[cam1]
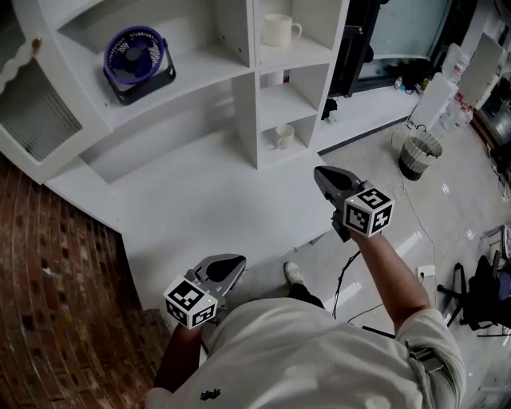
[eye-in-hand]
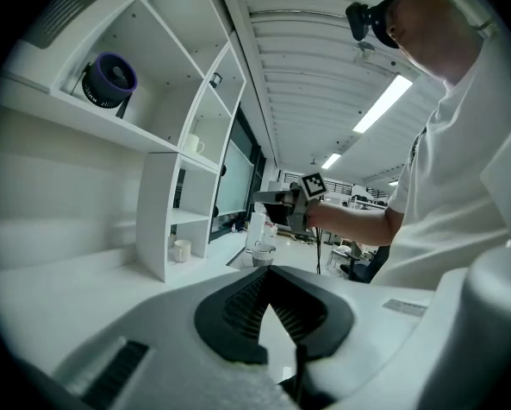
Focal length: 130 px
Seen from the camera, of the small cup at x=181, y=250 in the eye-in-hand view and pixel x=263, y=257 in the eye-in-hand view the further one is pixel x=263, y=257 in the eye-in-hand view.
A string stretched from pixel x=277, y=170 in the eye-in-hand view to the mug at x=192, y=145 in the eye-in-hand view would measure 4.48 m.
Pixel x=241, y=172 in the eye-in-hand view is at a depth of 2.82 m.
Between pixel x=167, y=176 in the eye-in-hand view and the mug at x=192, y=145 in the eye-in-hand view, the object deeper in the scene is the mug at x=192, y=145 in the eye-in-hand view.
